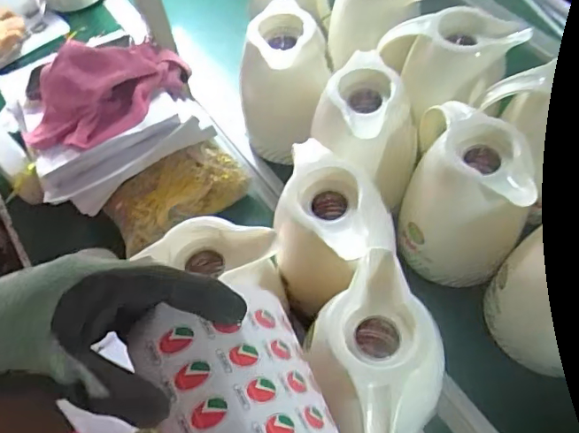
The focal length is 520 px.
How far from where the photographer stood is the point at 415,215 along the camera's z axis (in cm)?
61.9

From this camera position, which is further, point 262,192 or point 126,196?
point 262,192

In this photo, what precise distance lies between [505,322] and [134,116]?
523 mm

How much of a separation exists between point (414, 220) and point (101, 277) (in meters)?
0.429

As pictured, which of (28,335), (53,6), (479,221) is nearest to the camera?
(28,335)

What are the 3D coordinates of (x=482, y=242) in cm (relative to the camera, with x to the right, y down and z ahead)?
(21.6, 2.9, 58.3)

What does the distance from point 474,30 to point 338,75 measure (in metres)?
0.189

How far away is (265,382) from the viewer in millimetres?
289

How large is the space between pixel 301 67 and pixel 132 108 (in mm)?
229

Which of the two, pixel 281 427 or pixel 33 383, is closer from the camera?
pixel 281 427

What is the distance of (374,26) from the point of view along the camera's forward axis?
0.745 meters

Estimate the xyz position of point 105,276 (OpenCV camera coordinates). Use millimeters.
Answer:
(-98, 32, 275)

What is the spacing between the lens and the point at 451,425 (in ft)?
1.853

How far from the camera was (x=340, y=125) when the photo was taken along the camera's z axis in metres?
0.615

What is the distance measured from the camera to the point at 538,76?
0.582m

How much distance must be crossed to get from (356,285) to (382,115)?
0.215 metres

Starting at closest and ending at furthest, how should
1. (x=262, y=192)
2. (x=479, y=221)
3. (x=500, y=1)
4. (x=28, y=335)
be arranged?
(x=28, y=335)
(x=479, y=221)
(x=262, y=192)
(x=500, y=1)

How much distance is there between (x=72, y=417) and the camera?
1.968 ft

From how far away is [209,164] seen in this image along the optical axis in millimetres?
722

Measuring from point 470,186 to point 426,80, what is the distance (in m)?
0.181

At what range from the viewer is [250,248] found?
0.495 m

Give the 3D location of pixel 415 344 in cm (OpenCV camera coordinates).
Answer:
(10.6, 10.8, 43.7)
